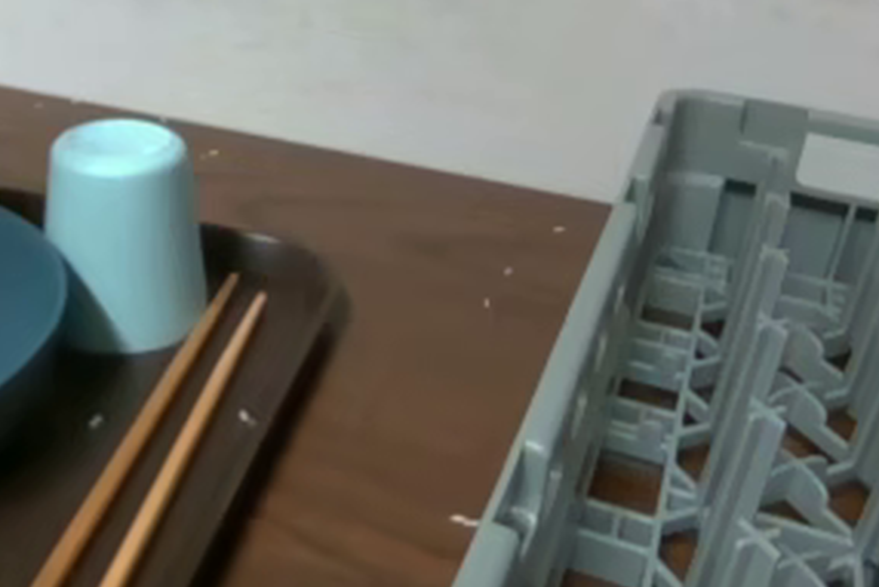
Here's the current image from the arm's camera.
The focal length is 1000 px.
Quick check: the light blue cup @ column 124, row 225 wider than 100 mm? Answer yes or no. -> no
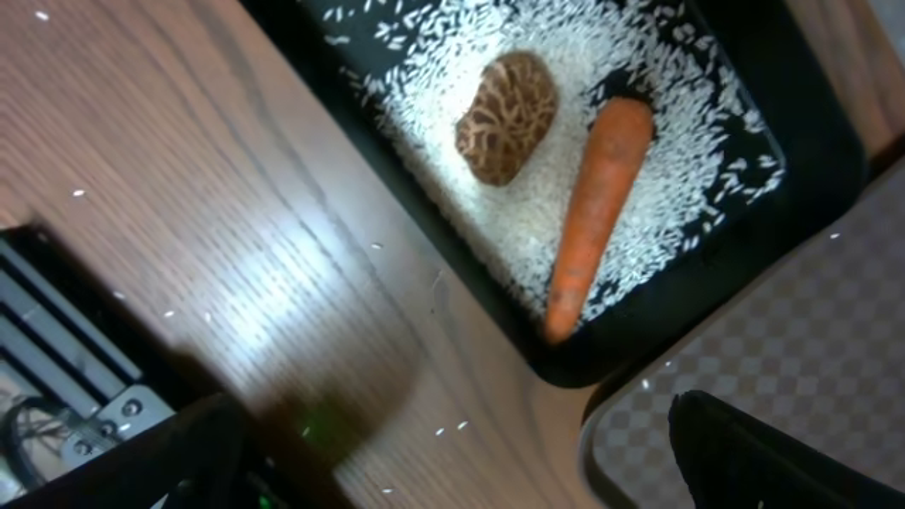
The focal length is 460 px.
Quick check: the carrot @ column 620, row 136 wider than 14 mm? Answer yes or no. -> yes
